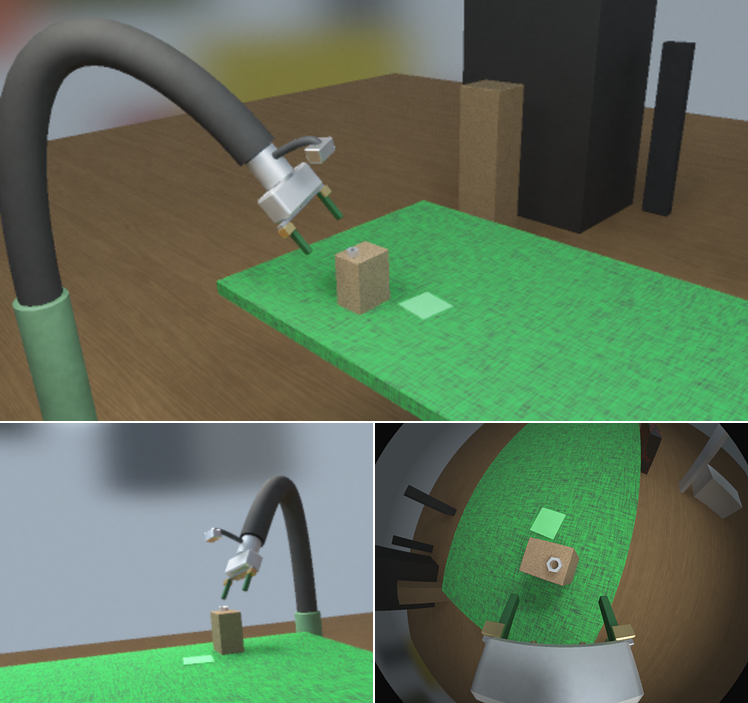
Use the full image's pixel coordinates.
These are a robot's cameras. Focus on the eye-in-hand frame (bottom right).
Is the nut at <550, 563> less than 40 mm away from the gripper tips or not?
=> nope
How far forward along the gripper's axis does the box at <542, 555> sit relative to the gripper's fingertips in millimetres? Just the number.
=> 67
lateral delta fingertips to the box at <542, 555>
Use millimetres. Just the number. Use signs: + is right.
=> -25
For the TCP to reach the tile at <548, 523>, what translation is needed in the TCP frame in millimetres? Just the number. Use signs: + is right and up and forward.
=> (-29, 46, 199)
